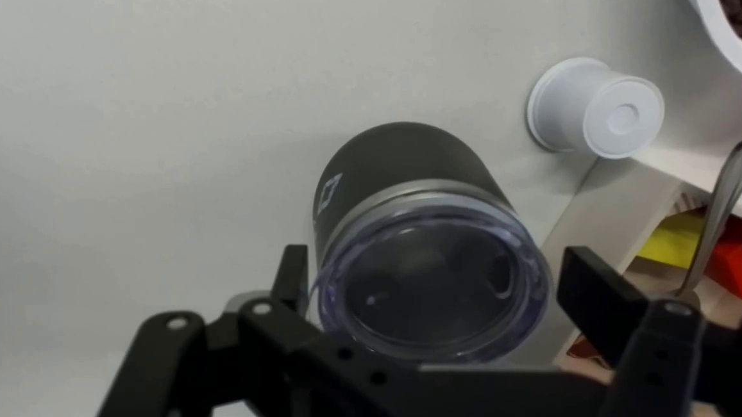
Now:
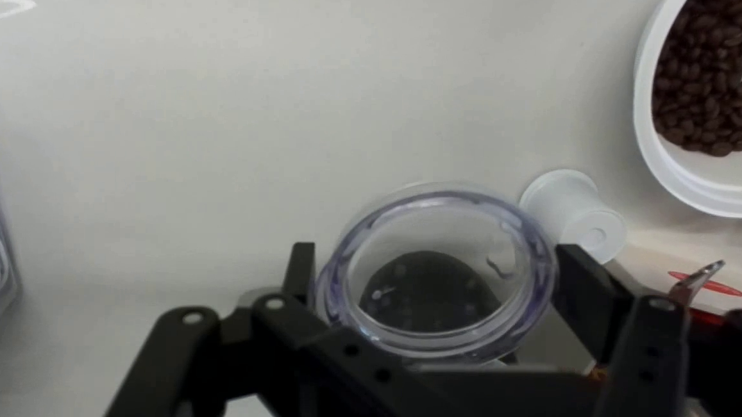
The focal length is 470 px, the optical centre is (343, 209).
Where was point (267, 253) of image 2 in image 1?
[224, 139]
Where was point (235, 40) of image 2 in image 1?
out of view
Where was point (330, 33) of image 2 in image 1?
out of view
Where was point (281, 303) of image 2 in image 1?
on the gripper
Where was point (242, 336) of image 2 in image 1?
on the gripper
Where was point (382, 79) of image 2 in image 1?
out of view
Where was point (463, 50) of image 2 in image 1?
out of view
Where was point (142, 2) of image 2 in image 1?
out of view
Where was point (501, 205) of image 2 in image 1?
moved
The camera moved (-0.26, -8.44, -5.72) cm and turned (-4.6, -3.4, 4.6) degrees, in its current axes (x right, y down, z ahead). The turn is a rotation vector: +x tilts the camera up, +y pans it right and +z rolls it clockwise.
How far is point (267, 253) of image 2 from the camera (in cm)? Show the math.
In image 1: (224, 139)
Lens distortion: small
With the camera's turn undone = (224, 139) rotated by (4.6, 3.4, -4.6) degrees = (245, 110)
Shift in y = 110 - 253 = -143 px
Pixels from centre = 110 - 209 = -99 px
Depth = (focal length × move down - pixels from centre × move ahead) / shift = (470 × (-8.44) - (-99) × (-5.72)) / (-143) = (-3966.8 - 566.28) / (-143) = -4533.08 / (-143) = 31.7 cm
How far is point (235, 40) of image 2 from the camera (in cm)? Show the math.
In image 1: out of view, so can't triangulate
Estimated depth ≈ 25.4 cm
